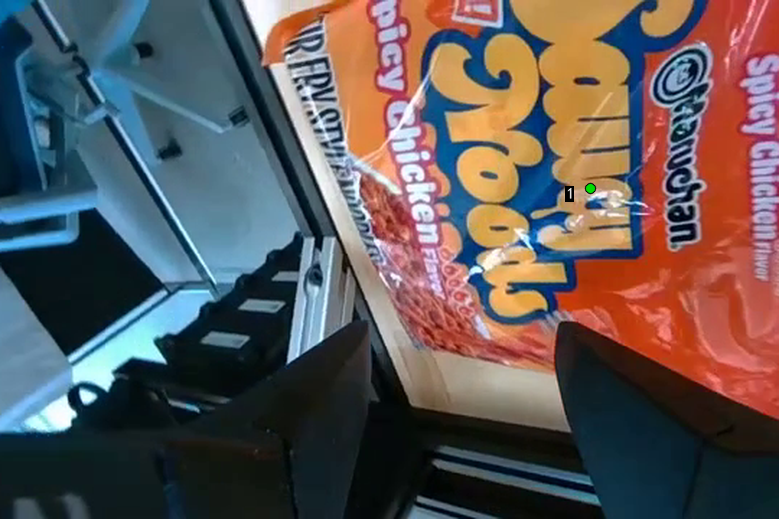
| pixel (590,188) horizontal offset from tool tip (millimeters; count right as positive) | +25 |
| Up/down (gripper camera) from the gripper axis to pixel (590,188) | up |
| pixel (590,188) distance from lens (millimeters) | 100 |
